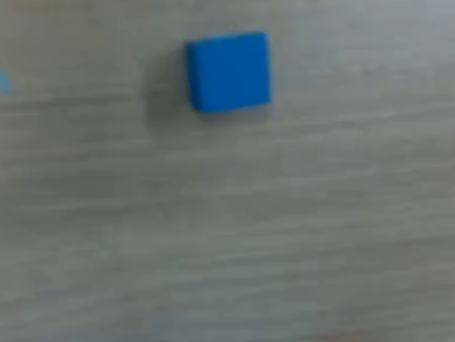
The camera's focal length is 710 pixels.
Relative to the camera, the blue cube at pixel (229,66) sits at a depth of 25.0 centimeters.
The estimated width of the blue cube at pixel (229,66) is 2.8 centimeters.
